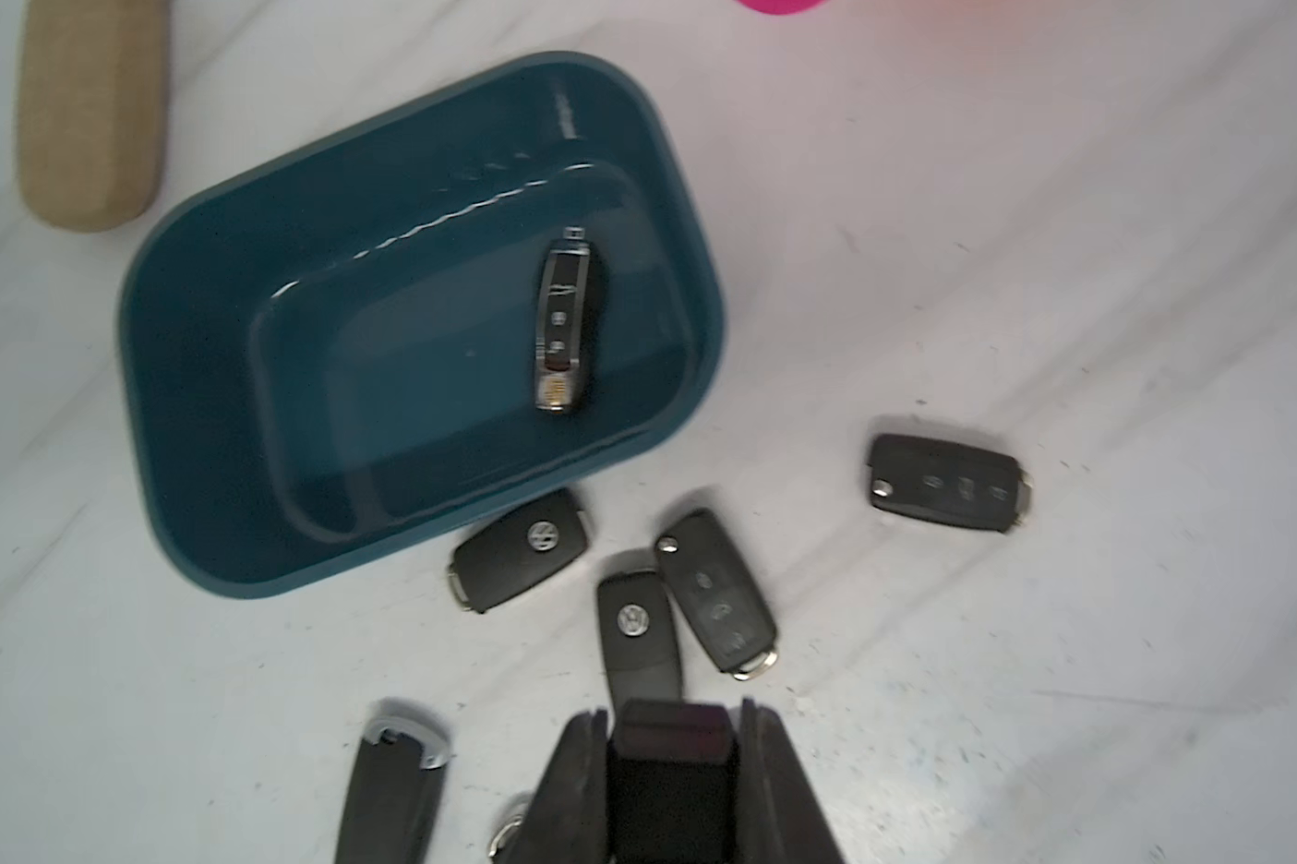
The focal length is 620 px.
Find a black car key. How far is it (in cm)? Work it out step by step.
Pixel: (707, 575)
Edges: (685, 616), (752, 577)
Apparent size = √((752 − 685)² + (616 − 577)²) = 78 px
Physical size ≈ 3.3 cm
Distance = focal length × physical size ÷ apparent size = 620 × 3.3 ÷ 78 = 26.2 cm
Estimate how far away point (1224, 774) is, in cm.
24.9
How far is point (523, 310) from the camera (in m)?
0.310
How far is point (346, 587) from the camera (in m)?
0.301
